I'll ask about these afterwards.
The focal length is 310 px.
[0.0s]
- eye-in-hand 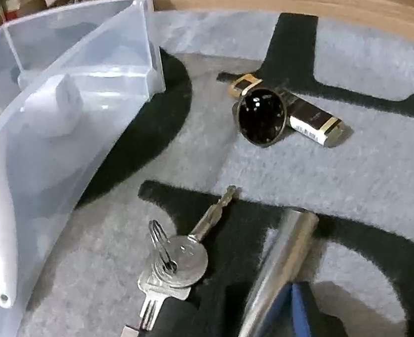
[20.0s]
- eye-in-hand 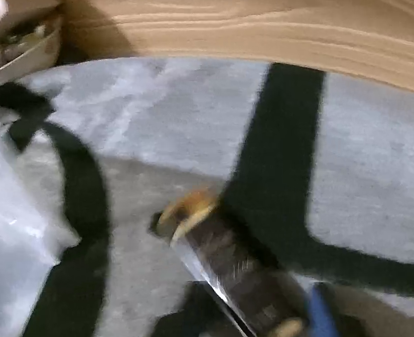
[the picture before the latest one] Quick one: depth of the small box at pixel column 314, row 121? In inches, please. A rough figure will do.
around 7 in
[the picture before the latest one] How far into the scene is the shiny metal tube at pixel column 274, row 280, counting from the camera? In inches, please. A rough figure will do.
around 4 in
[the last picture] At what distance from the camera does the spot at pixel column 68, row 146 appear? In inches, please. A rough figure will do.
around 7 in
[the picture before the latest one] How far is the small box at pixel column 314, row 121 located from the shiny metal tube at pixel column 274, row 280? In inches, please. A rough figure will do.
around 4 in
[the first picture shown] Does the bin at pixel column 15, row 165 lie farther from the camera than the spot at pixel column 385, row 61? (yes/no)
no
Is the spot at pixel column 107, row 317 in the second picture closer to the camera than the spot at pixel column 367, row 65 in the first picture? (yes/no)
yes
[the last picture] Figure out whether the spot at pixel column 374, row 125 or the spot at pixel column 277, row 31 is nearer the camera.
the spot at pixel column 374, row 125
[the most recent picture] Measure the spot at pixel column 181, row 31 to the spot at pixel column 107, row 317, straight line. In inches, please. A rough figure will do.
around 9 in
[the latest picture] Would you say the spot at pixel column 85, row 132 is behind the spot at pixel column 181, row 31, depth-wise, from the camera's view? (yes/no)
no
